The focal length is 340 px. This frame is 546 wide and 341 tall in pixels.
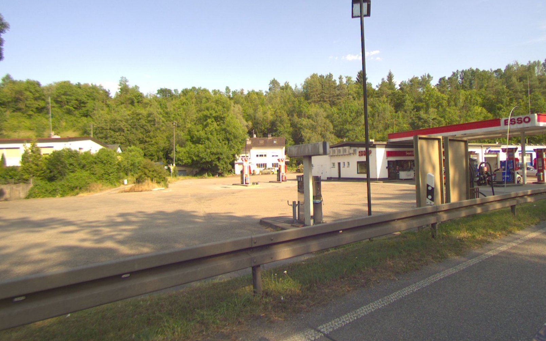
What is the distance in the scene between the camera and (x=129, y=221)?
1285 cm

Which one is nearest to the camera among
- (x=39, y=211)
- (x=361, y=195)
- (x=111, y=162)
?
(x=39, y=211)

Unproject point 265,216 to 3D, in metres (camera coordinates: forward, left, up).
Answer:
(12.97, 0.27, -1.69)

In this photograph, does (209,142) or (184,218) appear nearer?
(184,218)

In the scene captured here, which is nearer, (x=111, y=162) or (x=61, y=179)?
(x=61, y=179)

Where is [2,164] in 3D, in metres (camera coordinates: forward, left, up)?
(40.80, 31.72, 0.72)

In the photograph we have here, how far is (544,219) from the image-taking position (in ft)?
26.4

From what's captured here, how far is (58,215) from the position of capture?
49.6ft

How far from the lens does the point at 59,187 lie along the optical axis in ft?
128

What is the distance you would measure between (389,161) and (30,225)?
38.2 metres

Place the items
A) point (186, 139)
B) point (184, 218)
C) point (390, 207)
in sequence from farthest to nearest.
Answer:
point (186, 139) > point (390, 207) > point (184, 218)

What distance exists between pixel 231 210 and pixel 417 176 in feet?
31.8

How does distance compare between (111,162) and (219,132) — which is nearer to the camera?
(111,162)

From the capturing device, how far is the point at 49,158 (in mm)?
39652

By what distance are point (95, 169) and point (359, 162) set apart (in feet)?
106

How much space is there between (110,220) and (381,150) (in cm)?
3072

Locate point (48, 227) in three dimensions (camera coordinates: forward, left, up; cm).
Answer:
(1193, 768, -189)

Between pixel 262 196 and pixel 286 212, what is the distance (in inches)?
337

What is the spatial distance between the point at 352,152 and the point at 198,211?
95.3 ft

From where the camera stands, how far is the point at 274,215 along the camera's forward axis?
13354 millimetres

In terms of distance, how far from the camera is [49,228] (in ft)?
38.6

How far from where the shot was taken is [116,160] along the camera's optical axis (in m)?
46.6

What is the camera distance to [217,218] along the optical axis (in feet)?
43.3
